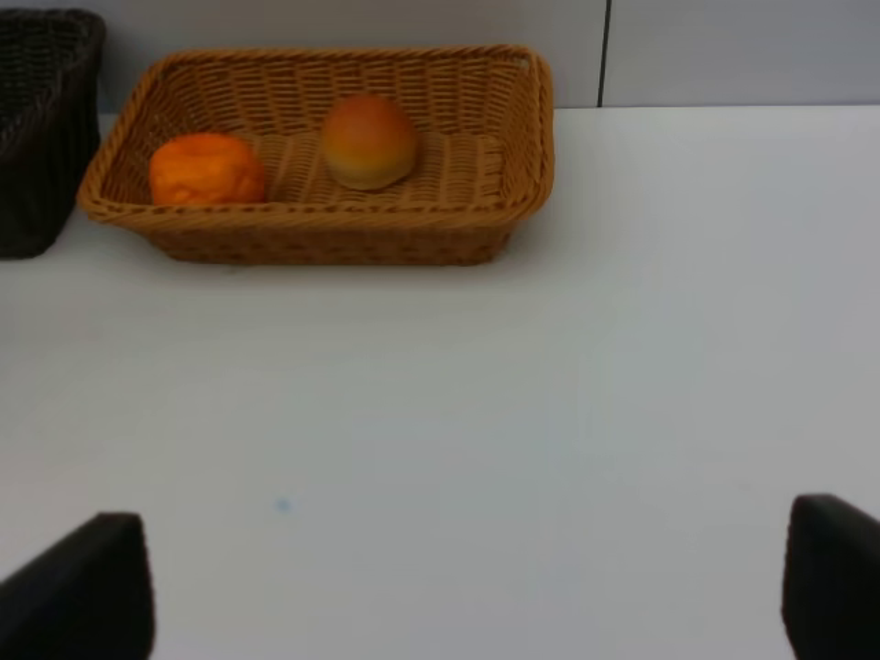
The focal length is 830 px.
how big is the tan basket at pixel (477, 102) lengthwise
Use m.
0.289 meters
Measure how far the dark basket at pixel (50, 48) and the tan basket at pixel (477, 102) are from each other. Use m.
0.316 meters
